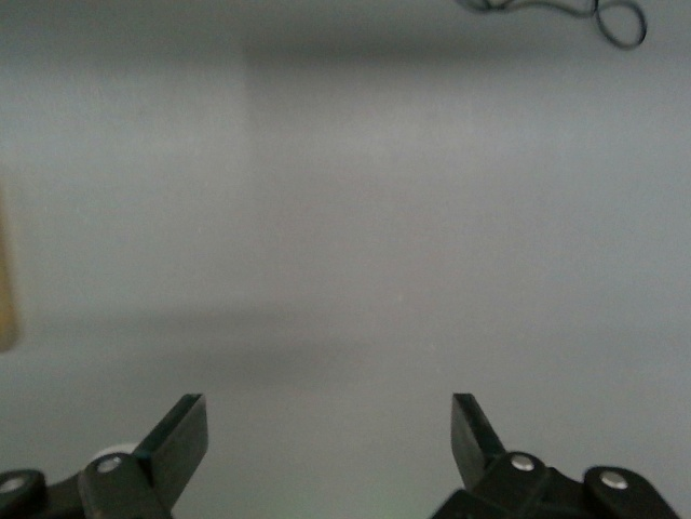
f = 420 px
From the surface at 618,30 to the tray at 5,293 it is 36 inches.
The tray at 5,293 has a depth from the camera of 23 inches.
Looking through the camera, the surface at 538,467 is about 4 inches away.
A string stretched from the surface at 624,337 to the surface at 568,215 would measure 8 inches.
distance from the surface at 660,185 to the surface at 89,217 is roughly 31 inches
